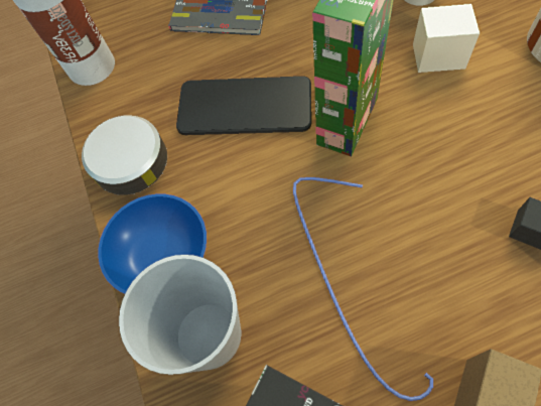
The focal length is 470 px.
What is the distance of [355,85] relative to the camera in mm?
407

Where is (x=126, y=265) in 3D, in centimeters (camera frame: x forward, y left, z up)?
(47.8, 14.4, -6.2)

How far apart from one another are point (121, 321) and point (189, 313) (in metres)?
0.106

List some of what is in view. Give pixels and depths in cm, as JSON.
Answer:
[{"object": "box", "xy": [494, 403], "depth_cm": 33.7}, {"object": "phone", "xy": [245, 106], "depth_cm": 54.7}, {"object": "block", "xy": [444, 37], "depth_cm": 50.3}, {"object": "can", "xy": [125, 155], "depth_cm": 50.3}]

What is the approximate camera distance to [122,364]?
3.712ft

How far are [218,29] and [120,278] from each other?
336mm

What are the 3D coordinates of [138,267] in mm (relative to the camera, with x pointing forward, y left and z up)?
(481, 132, -65)

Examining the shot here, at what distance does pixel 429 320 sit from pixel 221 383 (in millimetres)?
199

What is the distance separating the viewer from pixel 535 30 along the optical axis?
0.526 meters

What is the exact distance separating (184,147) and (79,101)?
0.155 m

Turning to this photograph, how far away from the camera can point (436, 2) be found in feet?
1.956

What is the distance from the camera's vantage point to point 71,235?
129.2cm

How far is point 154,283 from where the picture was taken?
0.387 meters

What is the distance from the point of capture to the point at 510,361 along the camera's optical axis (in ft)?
1.140

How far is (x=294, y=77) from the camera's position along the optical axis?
55.8 centimetres
